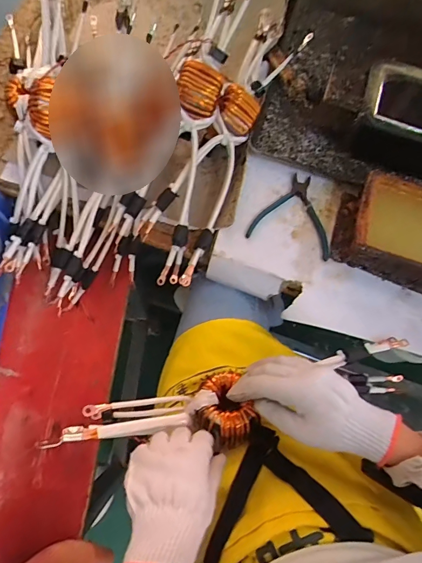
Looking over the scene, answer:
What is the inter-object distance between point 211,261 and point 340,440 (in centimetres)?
30.0

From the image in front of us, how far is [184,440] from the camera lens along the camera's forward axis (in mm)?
400

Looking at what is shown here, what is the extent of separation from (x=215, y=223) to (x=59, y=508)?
0.458m

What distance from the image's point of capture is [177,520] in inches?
12.82

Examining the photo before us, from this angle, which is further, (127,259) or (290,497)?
(127,259)

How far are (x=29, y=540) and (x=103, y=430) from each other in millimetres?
218

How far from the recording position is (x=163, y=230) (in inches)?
23.38

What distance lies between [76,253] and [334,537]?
455 millimetres

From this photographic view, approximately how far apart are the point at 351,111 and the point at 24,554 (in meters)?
0.769

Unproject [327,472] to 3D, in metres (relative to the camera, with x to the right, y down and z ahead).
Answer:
(0.132, 0.217, 0.423)

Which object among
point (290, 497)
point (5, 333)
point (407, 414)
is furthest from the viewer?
point (407, 414)

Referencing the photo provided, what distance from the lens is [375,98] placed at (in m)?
0.558

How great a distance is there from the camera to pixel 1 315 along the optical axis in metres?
0.566

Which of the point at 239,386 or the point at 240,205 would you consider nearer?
the point at 239,386

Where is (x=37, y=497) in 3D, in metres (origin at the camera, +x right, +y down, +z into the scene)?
(-0.237, 0.294, 0.507)

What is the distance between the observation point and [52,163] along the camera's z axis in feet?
1.818

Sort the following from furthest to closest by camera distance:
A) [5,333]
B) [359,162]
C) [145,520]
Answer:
[359,162] > [5,333] > [145,520]

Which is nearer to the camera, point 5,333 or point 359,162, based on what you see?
point 5,333

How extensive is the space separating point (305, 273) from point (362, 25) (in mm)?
538

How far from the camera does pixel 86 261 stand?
1.844 ft

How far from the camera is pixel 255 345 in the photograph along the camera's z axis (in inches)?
21.65

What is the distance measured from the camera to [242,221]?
571mm

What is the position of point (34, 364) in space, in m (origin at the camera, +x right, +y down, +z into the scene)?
(-0.265, 0.125, 0.559)
